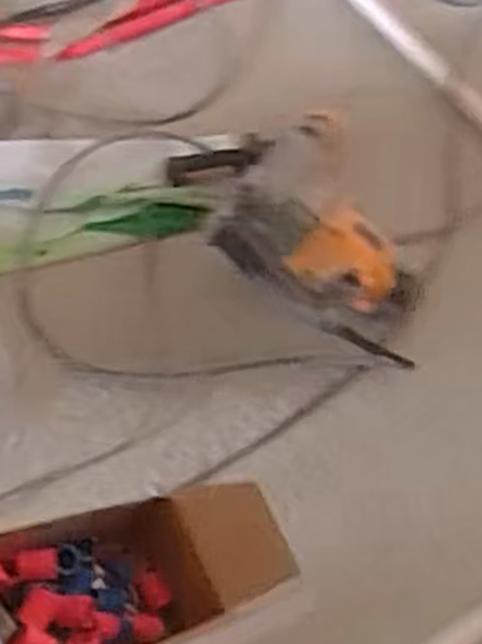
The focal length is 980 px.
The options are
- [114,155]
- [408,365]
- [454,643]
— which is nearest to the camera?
[454,643]

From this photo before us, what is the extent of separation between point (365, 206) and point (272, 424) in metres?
0.303

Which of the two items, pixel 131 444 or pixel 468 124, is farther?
pixel 468 124

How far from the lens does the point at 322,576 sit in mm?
1017

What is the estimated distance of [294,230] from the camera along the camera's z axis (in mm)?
1090

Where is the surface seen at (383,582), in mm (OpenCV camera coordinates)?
(148, 270, 1004)

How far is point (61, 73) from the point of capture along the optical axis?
1.488 m

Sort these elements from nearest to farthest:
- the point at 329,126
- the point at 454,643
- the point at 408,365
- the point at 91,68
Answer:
1. the point at 454,643
2. the point at 408,365
3. the point at 329,126
4. the point at 91,68

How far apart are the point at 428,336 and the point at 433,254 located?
12.4 cm

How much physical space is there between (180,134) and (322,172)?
282 millimetres

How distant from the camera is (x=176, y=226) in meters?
1.282

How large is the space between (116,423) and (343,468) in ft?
0.875

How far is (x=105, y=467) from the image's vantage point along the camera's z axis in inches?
43.79

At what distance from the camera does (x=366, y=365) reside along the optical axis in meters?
1.139

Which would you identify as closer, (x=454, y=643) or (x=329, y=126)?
(x=454, y=643)

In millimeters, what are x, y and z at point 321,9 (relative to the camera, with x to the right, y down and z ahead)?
(121, -468, 1477)

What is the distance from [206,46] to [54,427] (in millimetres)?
680

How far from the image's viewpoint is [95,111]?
1.436m

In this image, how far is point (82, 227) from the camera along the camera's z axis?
1302mm

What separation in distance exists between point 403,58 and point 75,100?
0.478 m

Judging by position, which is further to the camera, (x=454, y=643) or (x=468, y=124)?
(x=468, y=124)

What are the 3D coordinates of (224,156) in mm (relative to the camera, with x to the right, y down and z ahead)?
(-20, -217, 1297)

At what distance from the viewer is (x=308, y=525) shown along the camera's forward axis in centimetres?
105.5
